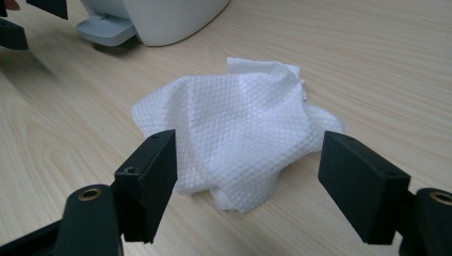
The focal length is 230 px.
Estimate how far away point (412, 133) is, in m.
0.171
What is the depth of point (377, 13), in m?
0.276
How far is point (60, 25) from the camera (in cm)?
34.1
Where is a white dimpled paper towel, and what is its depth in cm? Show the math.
Location: (239, 114)
Edges: (212, 76), (276, 186)
Size in pixels = √((276 - 212)² + (186 - 76)²) = 127 px
Real size ≈ 8.2 cm
Depth = focal length · real size / size in pixels = 230 · 8.2 / 127 = 14.9 cm
